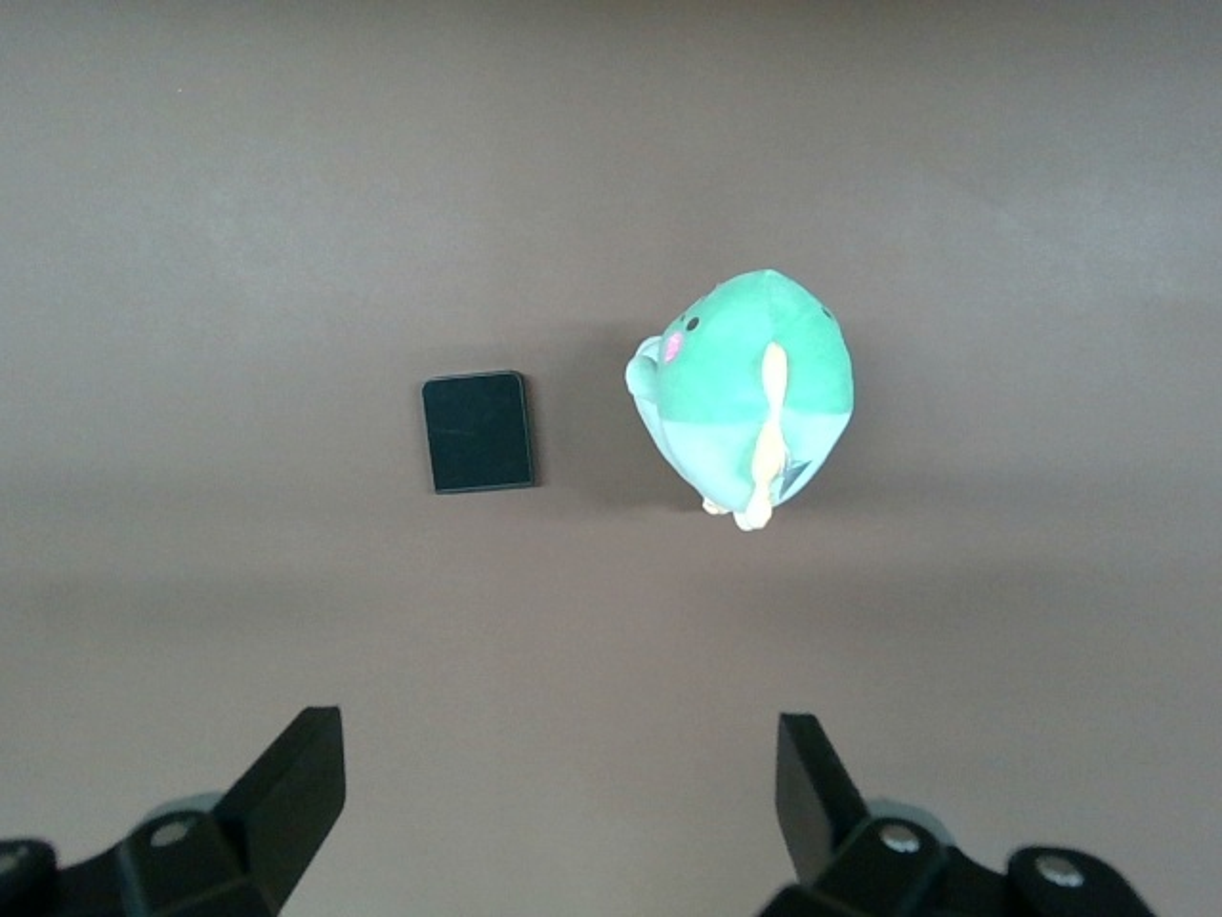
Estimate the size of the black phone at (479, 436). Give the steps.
True size ~ 8.5 cm
Edge pixels: (472, 375), (486, 490)
Apparent size = sqrt((486 - 472)**2 + (490 - 375)**2) = 116 px
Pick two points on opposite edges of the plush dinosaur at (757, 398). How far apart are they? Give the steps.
True size ~ 10.6 cm
Edge pixels: (688, 310), (816, 473)
Apparent size = sqrt((816 - 688)**2 + (473 - 310)**2) = 207 px
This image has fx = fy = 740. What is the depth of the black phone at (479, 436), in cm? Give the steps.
Depth = focal length * true size / apparent size = 740 * 8.5 / 116 = 54.2 cm
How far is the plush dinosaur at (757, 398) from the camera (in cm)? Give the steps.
Depth = focal length * true size / apparent size = 740 * 10.6 / 207 = 37.9 cm
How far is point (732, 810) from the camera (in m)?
0.592
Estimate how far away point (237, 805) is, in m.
0.115
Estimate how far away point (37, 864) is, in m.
0.114
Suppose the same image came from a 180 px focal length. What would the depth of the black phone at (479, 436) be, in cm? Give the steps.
Depth = focal length * true size / apparent size = 180 * 8.5 / 116 = 13.2 cm
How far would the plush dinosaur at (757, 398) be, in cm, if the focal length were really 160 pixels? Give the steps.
Depth = focal length * true size / apparent size = 160 * 10.6 / 207 = 8.2 cm
